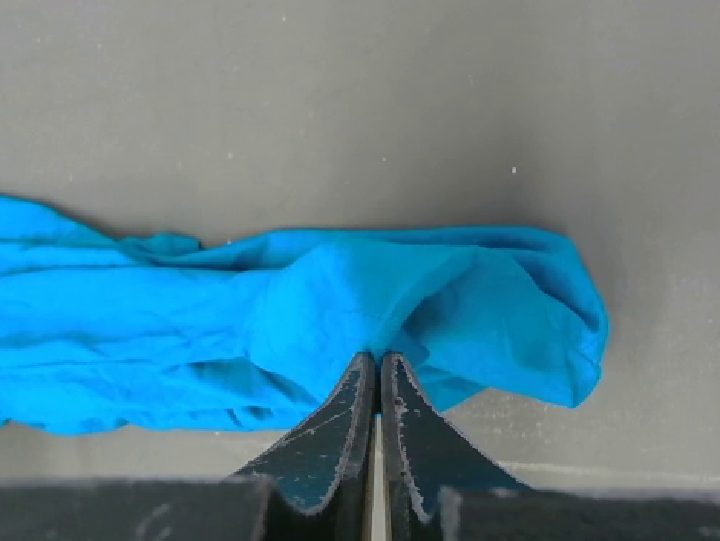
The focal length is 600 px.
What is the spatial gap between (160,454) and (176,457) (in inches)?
0.54

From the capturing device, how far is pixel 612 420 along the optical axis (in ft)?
0.886

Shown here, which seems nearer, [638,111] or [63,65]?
[638,111]

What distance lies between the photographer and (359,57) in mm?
314

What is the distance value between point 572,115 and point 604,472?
0.167 m

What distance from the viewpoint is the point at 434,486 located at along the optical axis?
0.072m

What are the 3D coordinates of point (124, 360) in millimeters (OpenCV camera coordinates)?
(-129, 50, 336)

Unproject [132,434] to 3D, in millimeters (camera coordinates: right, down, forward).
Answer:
(-148, 107, 397)

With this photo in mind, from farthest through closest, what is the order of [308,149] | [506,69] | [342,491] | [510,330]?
[308,149]
[506,69]
[510,330]
[342,491]

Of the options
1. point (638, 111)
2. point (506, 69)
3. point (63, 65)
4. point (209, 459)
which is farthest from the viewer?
point (63, 65)

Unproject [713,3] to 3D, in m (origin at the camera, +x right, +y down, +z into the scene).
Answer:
(0.149, -0.113, 0.244)

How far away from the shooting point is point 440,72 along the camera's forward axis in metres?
0.296

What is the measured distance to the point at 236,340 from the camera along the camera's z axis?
309mm

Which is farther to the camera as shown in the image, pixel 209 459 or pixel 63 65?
pixel 63 65

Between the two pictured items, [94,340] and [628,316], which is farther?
[94,340]

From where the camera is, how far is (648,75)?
25.6cm

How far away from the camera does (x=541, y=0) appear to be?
0.274 meters

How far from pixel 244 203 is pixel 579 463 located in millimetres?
226

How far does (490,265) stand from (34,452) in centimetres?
38.4

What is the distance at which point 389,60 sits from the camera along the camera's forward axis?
1.007 ft

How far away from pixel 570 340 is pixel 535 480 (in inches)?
3.91

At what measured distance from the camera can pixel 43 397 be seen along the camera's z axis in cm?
36.1

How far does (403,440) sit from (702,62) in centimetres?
23.9
